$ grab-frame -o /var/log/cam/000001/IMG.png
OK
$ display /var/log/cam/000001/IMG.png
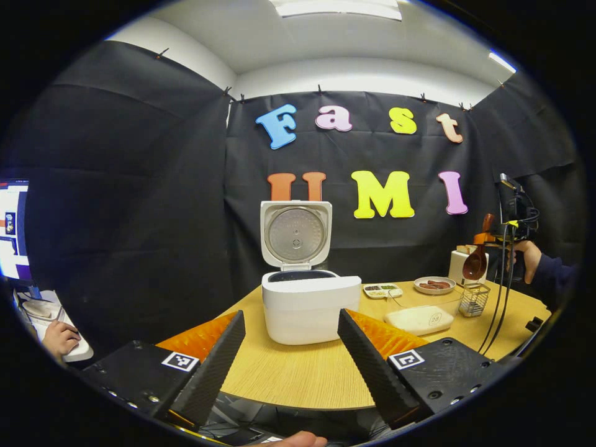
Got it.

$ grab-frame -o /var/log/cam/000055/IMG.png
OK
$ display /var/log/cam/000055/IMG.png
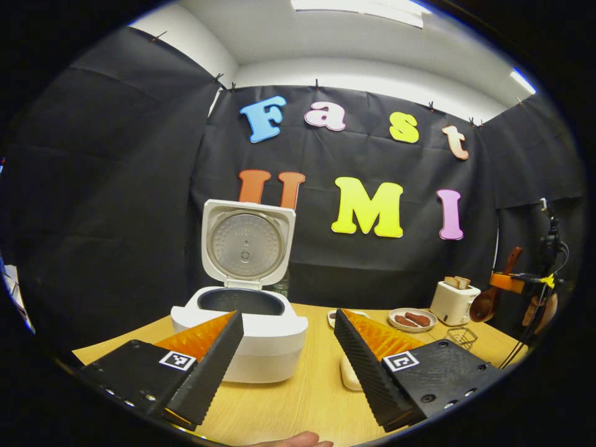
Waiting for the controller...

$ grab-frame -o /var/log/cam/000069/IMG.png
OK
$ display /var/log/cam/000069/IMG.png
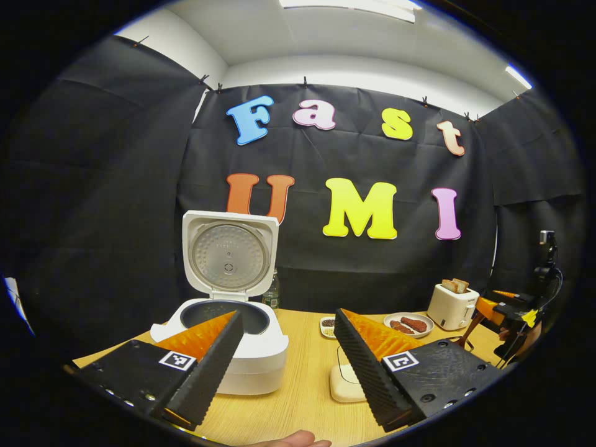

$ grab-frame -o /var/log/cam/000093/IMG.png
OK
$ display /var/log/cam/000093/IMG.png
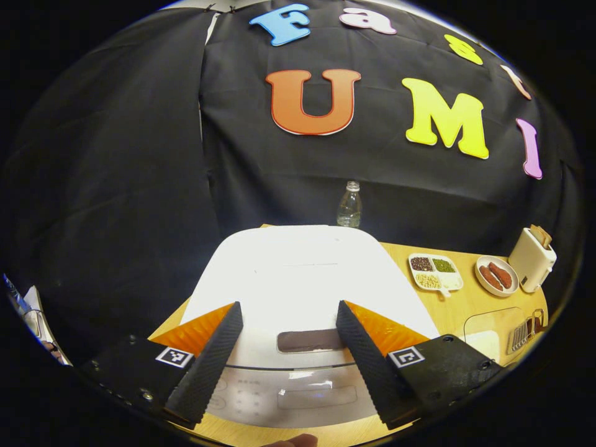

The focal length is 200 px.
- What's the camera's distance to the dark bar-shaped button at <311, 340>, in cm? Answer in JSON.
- {"estimate_cm": 13.8}
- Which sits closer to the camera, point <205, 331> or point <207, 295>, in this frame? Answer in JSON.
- {"estimate": "point <205, 331>"}
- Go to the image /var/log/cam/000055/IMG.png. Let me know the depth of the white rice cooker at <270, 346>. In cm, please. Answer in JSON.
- {"estimate_cm": 23.6}
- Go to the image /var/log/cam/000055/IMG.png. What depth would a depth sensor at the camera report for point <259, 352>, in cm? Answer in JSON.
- {"estimate_cm": 23.2}
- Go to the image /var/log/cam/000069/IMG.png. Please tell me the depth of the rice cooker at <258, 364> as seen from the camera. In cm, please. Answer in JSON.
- {"estimate_cm": 21.0}
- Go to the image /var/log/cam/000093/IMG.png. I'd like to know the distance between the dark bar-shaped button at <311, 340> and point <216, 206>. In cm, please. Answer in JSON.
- {"estimate_cm": 68.4}
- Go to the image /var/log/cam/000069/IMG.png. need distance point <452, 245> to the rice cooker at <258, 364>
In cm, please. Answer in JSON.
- {"estimate_cm": 93.1}
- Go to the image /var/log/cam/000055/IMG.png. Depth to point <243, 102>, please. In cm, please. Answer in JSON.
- {"estimate_cm": 93.8}
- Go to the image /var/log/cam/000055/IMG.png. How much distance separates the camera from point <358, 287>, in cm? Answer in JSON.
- {"estimate_cm": 81.1}
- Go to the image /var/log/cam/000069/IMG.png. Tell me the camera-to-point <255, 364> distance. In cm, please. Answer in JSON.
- {"estimate_cm": 20.9}
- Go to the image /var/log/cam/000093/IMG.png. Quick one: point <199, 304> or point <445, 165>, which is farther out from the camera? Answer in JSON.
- {"estimate": "point <445, 165>"}
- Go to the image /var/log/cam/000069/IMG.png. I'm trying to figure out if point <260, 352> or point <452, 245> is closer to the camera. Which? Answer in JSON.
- {"estimate": "point <260, 352>"}
